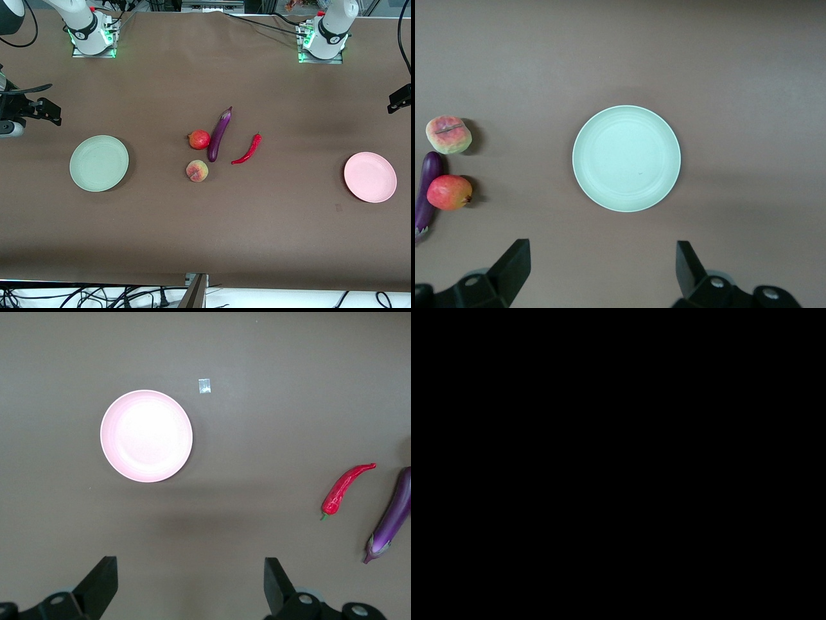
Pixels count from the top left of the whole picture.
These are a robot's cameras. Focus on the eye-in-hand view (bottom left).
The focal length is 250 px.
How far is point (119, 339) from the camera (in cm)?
52.6
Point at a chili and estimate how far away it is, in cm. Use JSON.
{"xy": [343, 489], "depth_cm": 55.8}
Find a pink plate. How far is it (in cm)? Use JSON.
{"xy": [146, 436], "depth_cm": 55.0}
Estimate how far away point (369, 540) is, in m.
0.596
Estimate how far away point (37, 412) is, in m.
0.547
